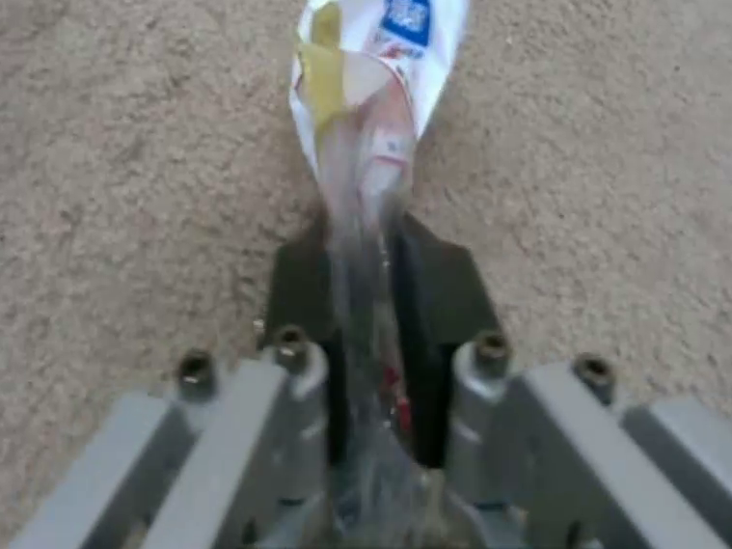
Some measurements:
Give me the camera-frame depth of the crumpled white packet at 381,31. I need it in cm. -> 13.3 cm
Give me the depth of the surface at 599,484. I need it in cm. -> 6.3 cm
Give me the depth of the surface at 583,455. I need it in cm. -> 6.6 cm
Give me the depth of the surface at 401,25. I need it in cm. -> 13.3 cm
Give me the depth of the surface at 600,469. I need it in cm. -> 6.4 cm
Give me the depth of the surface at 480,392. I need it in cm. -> 8.5 cm
